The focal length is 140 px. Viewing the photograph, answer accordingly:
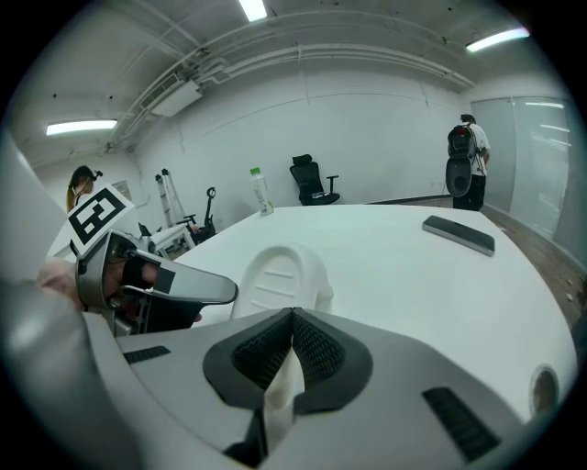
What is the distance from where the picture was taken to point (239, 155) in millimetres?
2248

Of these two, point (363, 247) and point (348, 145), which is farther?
point (348, 145)

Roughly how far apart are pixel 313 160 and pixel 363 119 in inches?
47.81

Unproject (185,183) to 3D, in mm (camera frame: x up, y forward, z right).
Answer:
(1201, 2465, -2413)

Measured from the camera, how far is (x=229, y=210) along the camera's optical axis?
9.067ft

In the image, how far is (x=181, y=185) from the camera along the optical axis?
2.487 metres

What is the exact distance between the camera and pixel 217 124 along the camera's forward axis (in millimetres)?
1957

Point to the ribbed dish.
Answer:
(275, 275)

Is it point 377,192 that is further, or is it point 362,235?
point 377,192

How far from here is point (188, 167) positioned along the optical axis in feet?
7.596

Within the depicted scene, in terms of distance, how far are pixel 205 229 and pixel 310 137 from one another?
8.068 feet

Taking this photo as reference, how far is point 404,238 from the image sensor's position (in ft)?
0.842

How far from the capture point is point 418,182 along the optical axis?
7.499 ft

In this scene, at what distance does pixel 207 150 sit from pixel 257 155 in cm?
104.8

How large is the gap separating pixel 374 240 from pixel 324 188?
2.436 metres

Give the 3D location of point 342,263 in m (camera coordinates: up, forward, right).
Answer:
(-0.049, 0.251, 0.089)

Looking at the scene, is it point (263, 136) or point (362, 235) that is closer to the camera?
point (362, 235)

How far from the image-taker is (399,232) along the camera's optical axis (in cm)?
27.6
